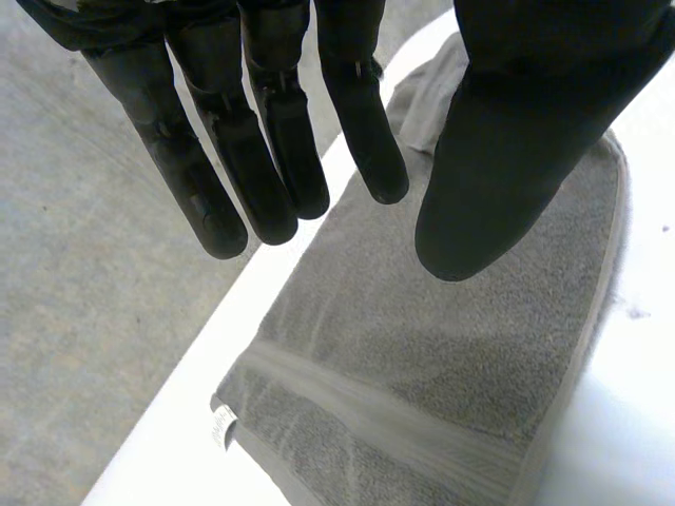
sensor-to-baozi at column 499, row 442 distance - Not in view
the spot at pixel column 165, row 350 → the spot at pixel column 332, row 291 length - 429 millimetres
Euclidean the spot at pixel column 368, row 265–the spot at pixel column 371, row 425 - 177 millimetres
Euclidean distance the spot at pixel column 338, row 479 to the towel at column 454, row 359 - 118 millimetres
